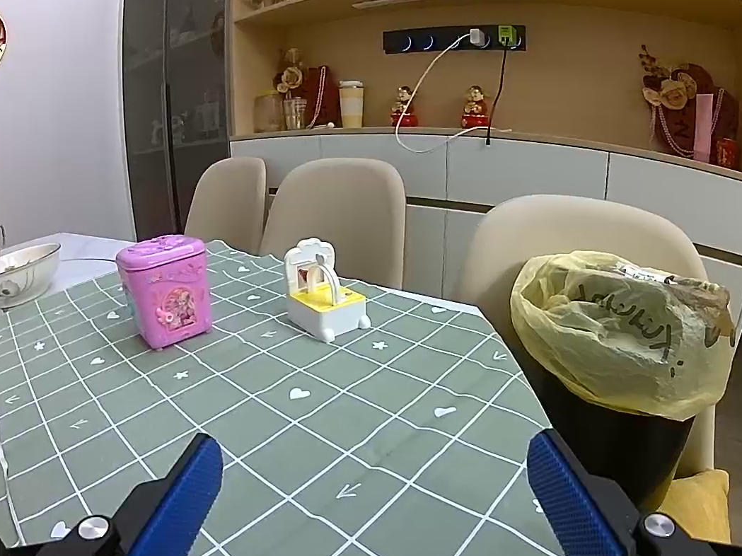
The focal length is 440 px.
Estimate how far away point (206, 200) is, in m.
1.40
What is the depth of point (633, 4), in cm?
79.4
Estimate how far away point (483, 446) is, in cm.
26.1
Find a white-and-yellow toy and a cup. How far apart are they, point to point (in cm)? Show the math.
White-and-yellow toy: pixel (327, 310), depth ≈ 39.3 cm
Cup: pixel (351, 90), depth ≈ 136.1 cm
Offset in the image plane ≈ 80.9 cm
Depth offset = 136.1 - 39.3 = 96.8 cm
Straight-line distance = √(offset in the image plane² + depth offset²) = √(80.9² + 96.8²) = 126.2 cm
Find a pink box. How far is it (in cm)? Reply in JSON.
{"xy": [163, 271], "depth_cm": 35.4}
